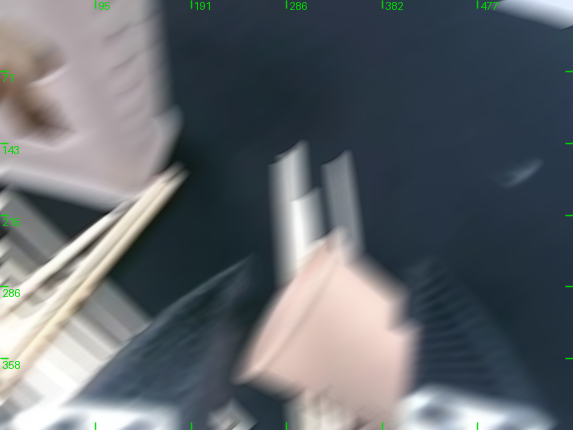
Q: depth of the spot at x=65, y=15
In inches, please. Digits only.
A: 5.3
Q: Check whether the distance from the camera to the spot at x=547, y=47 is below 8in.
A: No.
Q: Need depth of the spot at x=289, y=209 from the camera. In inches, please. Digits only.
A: 10.4
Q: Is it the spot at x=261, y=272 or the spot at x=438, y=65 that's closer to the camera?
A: spot at x=261, y=272
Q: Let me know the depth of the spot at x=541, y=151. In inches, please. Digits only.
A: 12.0
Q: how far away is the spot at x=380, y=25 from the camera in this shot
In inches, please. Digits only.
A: 12.8
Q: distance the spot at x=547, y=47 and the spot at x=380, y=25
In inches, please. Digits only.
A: 5.3
